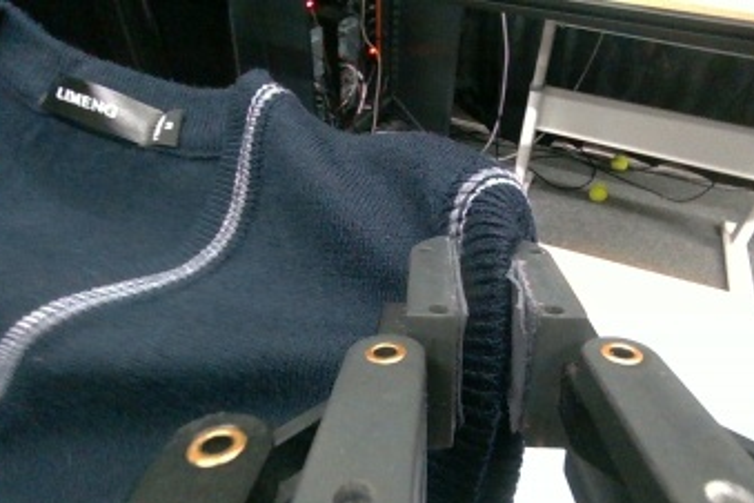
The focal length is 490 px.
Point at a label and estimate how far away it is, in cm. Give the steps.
Position in the image: (90, 105)
Edges: (106, 132), (118, 94)
Apparent span = sqrt((118 - 106)**2 + (132 - 94)**2) = 40 px
Actual span ~ 1.7 cm
Distance = focal length * actual span / apparent span = 490 * 1.7 / 40 = 20.8 cm
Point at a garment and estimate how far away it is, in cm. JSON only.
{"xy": [187, 268], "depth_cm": 17.1}
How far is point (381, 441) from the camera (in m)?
0.056
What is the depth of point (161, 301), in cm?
16.2
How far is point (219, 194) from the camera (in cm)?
17.9
